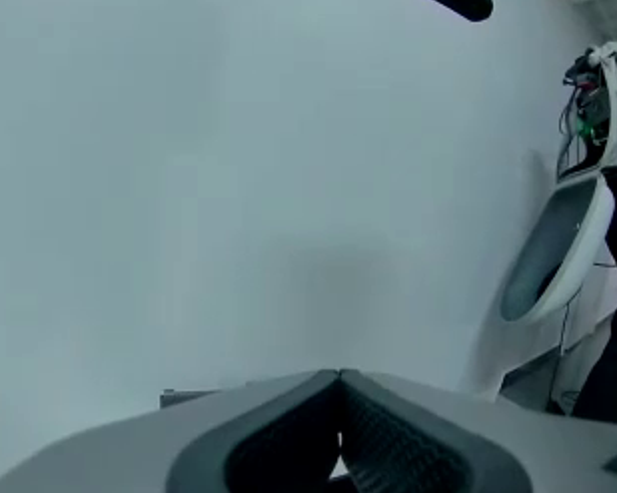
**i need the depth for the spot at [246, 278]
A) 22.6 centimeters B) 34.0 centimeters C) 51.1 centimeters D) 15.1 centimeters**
C

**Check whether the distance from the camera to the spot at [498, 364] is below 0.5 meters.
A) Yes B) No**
B

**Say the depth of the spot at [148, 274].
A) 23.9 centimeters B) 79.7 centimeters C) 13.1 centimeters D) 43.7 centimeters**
D

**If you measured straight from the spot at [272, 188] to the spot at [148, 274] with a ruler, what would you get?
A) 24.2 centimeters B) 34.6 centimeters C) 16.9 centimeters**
A

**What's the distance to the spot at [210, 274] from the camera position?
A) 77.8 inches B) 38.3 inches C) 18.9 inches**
C

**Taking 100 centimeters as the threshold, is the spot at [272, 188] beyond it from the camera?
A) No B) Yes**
A

